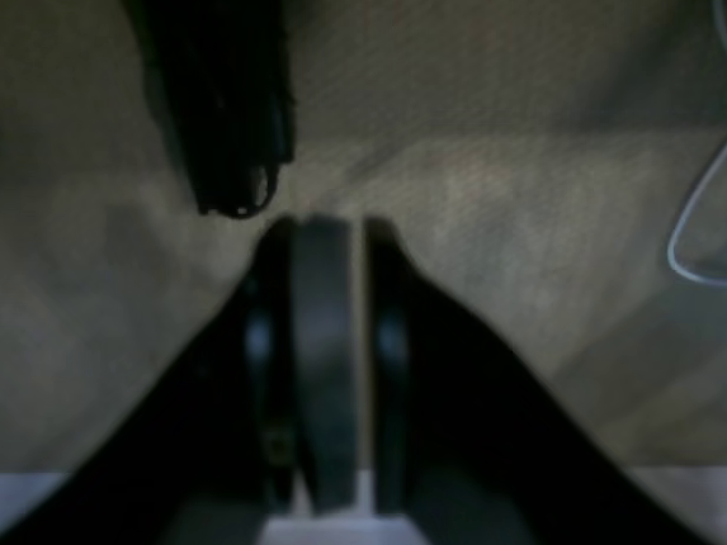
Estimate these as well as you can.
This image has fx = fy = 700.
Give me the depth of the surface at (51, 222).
0.731 metres

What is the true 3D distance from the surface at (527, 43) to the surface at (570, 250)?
0.242 metres

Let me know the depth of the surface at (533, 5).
0.602 metres

